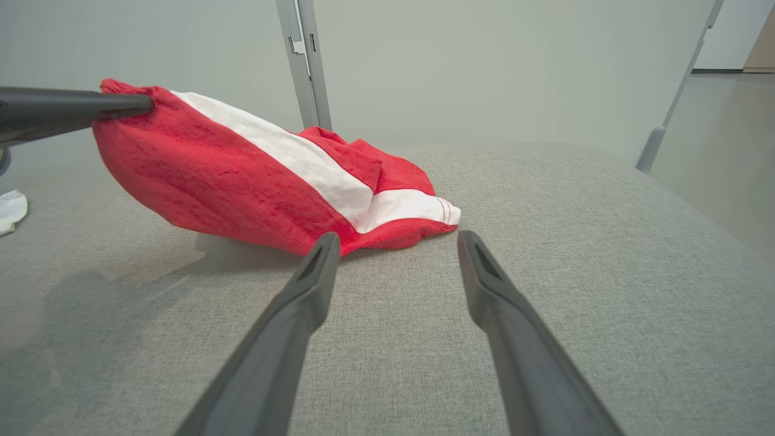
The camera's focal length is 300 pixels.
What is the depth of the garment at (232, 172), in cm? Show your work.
Real span ≈ 24.7 cm
Edges: (94, 134), (446, 231)
Span in the image = sqrt((446 - 94)^2 + (231 - 134)^2) = 365 px
Distance = focal length * real span / span in the image = 300 * 24.7 / 365 = 20.3 cm
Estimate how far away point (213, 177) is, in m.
0.184
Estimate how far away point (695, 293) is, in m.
0.210
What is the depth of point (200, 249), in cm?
26.0
